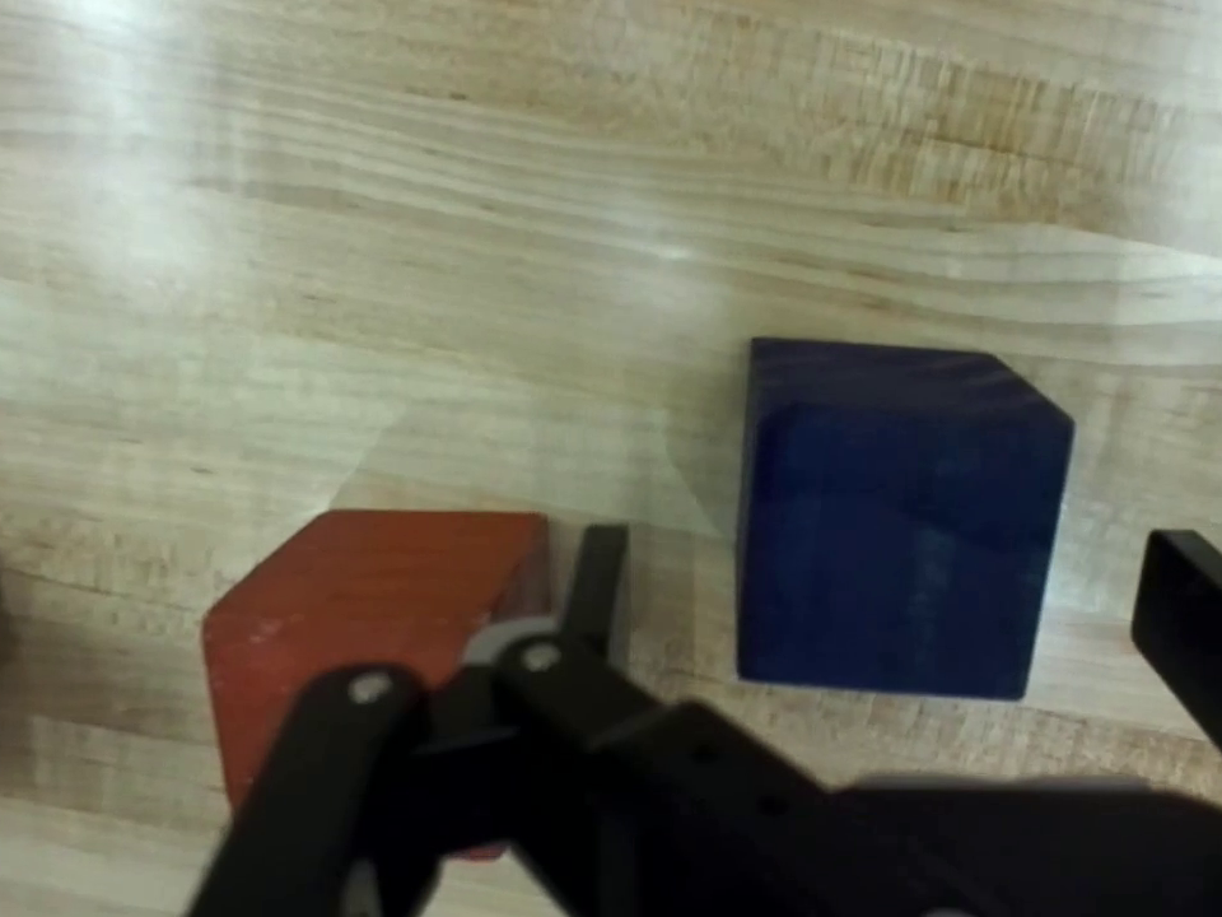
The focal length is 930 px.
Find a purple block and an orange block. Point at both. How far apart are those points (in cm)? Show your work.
Purple block: pixel (909, 443), depth ≈ 14.7 cm
Orange block: pixel (377, 590), depth ≈ 16.6 cm
Gap in the image plane ≈ 9.4 cm
Depth gap = 16.6 − 14.7 = 1.9 cm
Distance = √(gap in the image plane² + depth gap²) = √(9.4² + 1.9²) = 9.6 cm
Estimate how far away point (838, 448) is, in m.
0.148
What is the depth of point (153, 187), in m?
0.185
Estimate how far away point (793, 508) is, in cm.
15.1
